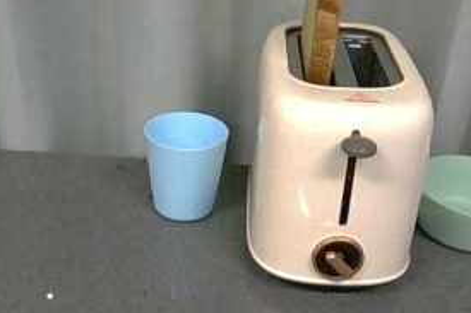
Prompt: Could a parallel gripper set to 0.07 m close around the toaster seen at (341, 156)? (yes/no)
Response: no

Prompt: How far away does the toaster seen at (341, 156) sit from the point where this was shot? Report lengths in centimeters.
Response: 48.4 cm

